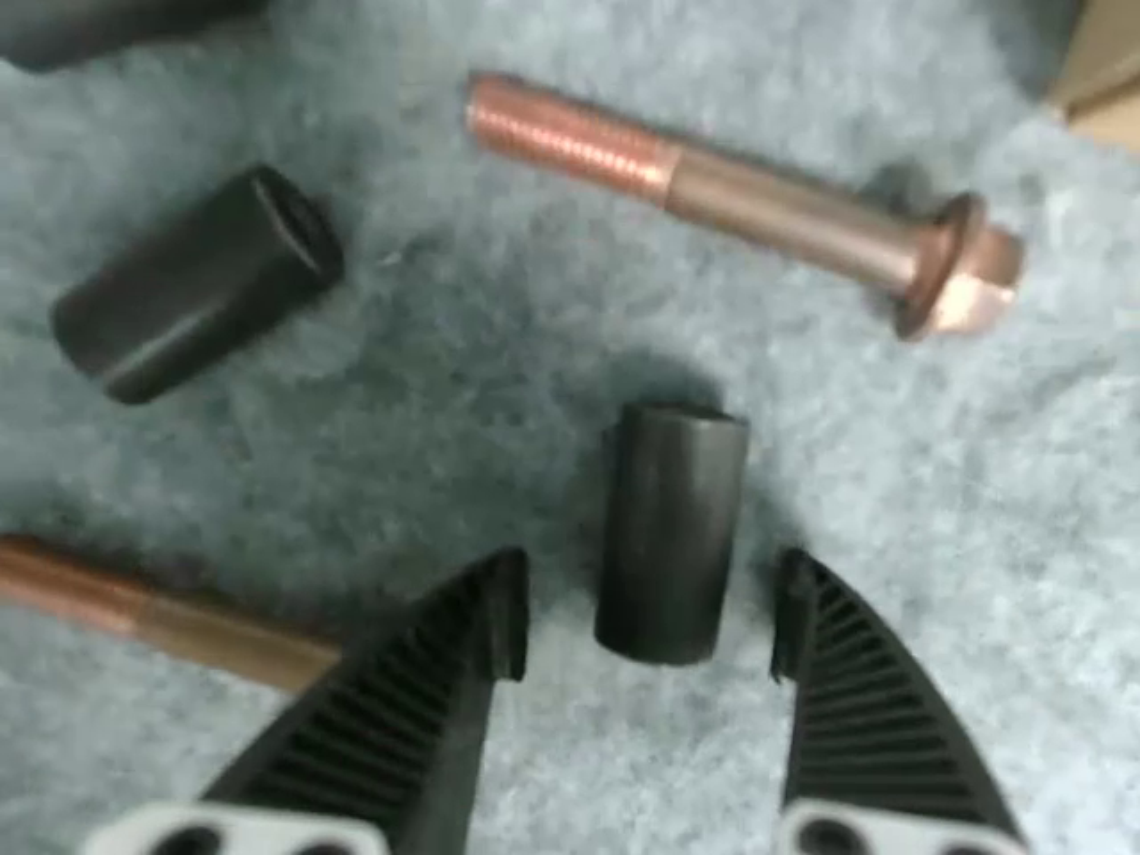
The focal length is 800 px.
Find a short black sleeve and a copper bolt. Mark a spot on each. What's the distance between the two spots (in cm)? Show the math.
Short black sleeve: pixel (672, 508), depth ≈ 10.4 cm
Copper bolt: pixel (740, 195), depth ≈ 10.3 cm
Difference across the image ≈ 4.1 cm
Depth difference = 10.4 - 10.3 = 0.1 cm
Total distance = sqrt(difference across the image^2 + depth difference^2) = sqrt(4.1^2 + 0.1^2) = 4.1 cm
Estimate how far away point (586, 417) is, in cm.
11.4
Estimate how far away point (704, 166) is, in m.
0.103
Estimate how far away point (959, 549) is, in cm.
11.4
